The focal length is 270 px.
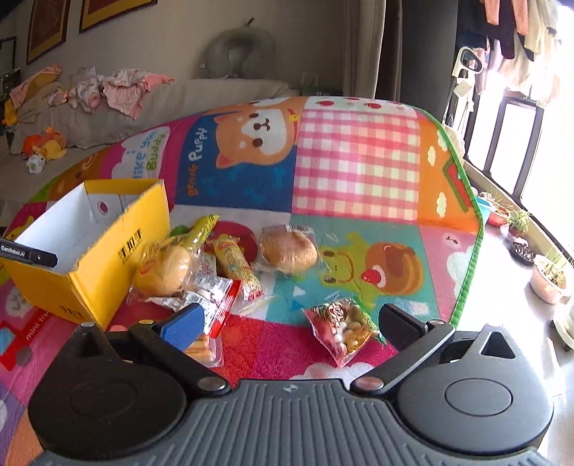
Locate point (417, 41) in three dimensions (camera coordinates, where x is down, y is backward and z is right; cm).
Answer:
(-62.4, -58.9, 39.0)

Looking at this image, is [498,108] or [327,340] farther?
[498,108]

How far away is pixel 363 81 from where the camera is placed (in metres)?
0.626

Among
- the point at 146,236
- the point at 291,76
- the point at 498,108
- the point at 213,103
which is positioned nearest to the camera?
the point at 146,236

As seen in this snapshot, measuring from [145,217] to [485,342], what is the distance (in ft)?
1.038

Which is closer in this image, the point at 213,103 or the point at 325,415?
the point at 325,415

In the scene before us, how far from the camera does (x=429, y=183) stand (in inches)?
15.06

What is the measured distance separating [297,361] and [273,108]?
402mm

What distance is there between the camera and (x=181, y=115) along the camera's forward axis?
0.966 metres

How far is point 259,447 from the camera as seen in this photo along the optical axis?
38 mm

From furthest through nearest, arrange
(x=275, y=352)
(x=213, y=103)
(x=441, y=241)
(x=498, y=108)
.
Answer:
(x=498, y=108) > (x=213, y=103) > (x=441, y=241) > (x=275, y=352)

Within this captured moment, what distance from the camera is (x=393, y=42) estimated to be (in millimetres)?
539

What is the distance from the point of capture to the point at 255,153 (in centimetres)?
40.0

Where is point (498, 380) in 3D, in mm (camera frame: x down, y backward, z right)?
(35, -47, 53)

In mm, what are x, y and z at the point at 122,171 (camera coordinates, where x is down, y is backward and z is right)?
(-136, -428, -321)

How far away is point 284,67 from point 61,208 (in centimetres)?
108.4

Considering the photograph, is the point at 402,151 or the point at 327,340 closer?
the point at 327,340

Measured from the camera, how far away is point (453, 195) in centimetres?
38.1

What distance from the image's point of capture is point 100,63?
1.025 metres

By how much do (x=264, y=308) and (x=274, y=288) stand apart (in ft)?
0.101

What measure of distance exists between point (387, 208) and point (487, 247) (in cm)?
154.0

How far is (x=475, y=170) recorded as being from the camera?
7.817 feet

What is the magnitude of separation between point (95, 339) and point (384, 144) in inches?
16.65
